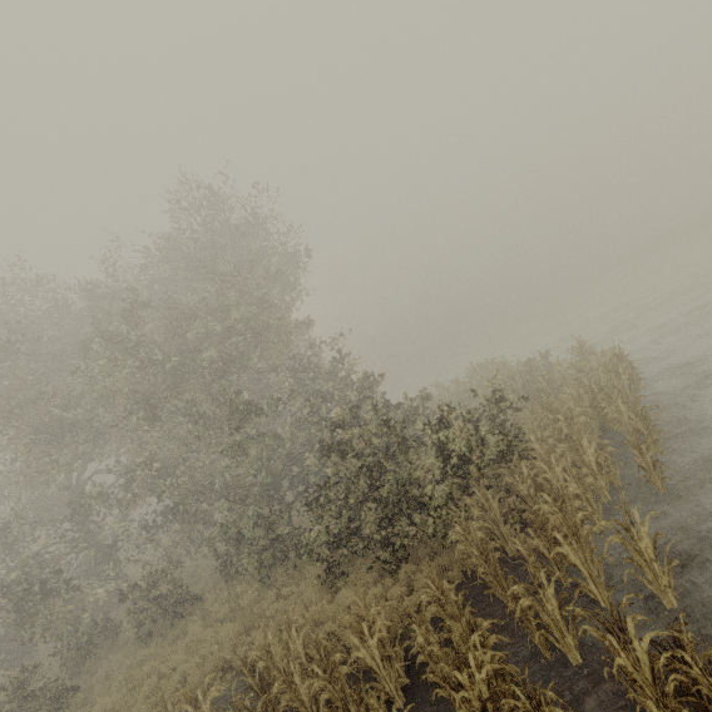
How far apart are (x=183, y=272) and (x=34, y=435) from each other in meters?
8.73

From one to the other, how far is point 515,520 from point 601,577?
2.85 metres

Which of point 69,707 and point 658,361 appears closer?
point 69,707

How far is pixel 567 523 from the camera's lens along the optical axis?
792cm

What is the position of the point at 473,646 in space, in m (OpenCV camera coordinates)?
(1.73, 4.29, 5.93)

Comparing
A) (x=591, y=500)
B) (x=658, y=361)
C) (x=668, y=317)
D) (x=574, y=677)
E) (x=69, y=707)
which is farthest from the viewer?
(x=668, y=317)

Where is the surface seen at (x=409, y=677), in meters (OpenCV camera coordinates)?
(1.04, 6.26, 7.81)

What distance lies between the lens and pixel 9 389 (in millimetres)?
15941

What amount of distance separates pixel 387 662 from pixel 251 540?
995 cm

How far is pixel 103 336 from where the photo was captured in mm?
14038

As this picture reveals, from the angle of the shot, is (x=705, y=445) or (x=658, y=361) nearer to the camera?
(x=705, y=445)

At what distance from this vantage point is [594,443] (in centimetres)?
968

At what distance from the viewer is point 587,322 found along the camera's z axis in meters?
31.1

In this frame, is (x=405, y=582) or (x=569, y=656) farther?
(x=405, y=582)

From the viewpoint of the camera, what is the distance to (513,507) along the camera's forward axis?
33.6 ft

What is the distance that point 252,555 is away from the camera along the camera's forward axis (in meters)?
14.0

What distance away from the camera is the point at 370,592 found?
33.2 ft

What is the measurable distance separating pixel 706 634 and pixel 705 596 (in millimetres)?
749

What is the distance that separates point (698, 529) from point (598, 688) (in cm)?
377

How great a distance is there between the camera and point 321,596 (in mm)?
11179

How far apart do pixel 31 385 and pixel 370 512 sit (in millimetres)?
14075

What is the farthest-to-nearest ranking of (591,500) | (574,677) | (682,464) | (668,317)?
(668,317) → (682,464) → (591,500) → (574,677)
